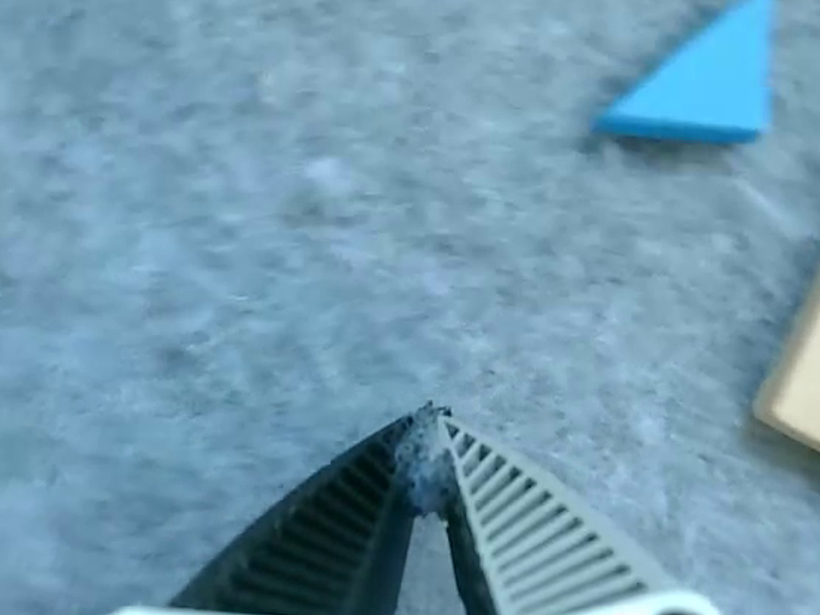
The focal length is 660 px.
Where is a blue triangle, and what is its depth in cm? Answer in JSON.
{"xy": [710, 93], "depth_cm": 13.1}
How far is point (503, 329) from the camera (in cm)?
13.3
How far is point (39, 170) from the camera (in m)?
0.129
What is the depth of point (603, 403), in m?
0.133
